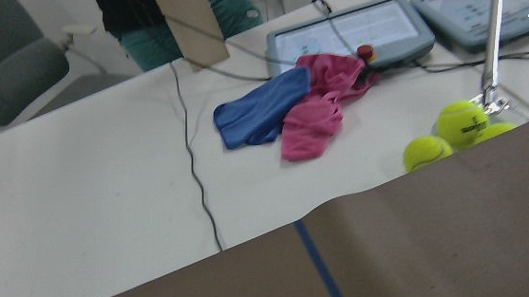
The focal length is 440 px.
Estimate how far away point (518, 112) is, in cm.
63.1
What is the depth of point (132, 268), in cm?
64.2
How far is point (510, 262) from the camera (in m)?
0.38
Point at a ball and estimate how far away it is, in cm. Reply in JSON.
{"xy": [427, 149], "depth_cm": 55.5}
